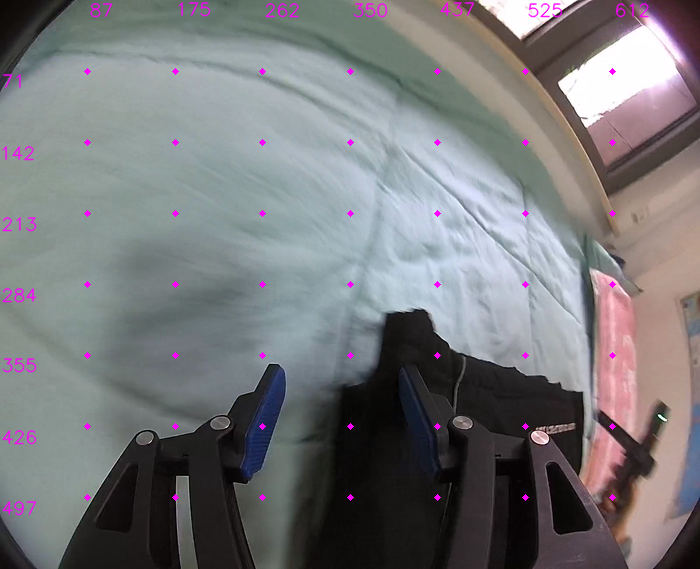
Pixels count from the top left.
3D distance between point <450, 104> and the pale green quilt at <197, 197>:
45 cm.
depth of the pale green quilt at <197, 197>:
16 cm.
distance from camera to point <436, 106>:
36 cm.
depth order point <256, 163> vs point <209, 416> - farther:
Point <256, 163>.
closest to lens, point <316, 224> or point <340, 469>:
Point <340, 469>.
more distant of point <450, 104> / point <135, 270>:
Point <450, 104>.
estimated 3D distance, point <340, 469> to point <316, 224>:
18 cm.
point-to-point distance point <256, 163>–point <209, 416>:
19 cm.
